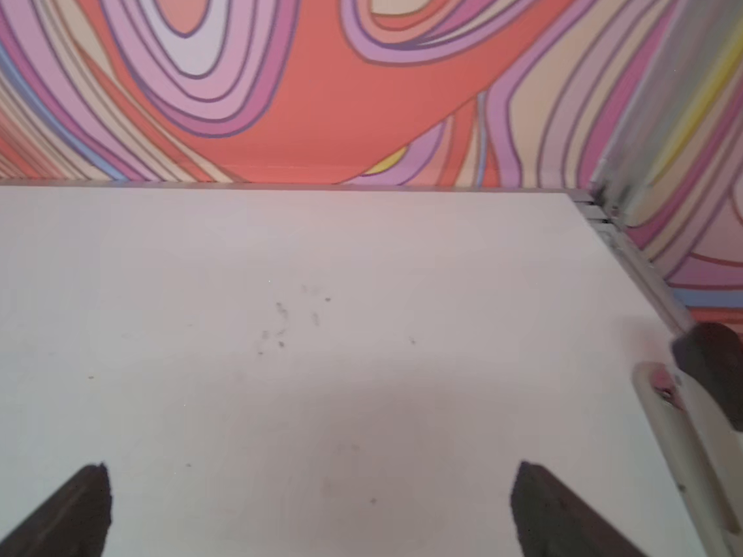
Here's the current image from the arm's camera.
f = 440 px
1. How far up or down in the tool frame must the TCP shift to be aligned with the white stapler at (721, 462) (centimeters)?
11.4 down
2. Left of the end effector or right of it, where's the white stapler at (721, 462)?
right
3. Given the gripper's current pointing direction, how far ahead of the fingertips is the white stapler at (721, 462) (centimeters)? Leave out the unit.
9.8
